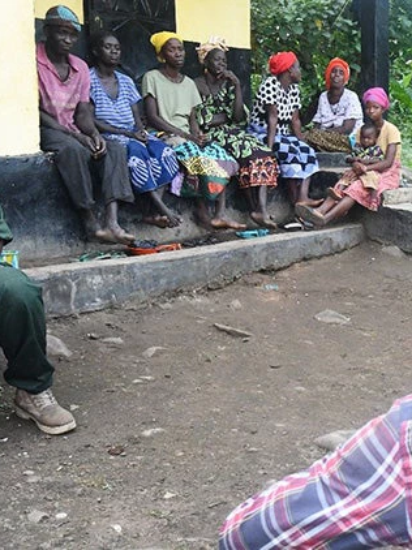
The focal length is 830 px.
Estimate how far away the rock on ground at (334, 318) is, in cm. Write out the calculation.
Endpoints: (314, 315), (350, 319)
Actual size ≈ 24.1 cm
Size in pixels = √((350 - 314)² + (319 - 315)²) = 36 px
Depth = focal length × actual size / size in pixels = 830 × 24.1 / 36 = 555.6 cm
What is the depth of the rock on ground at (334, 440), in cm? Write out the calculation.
Endpoints: (315, 445), (355, 430)
Actual size ≈ 18.3 cm
Size in pixels = √((355 - 315)² + (445 - 430)²) = 43 px
Depth = focal length × actual size / size in pixels = 830 × 18.3 / 43 = 353.2 cm
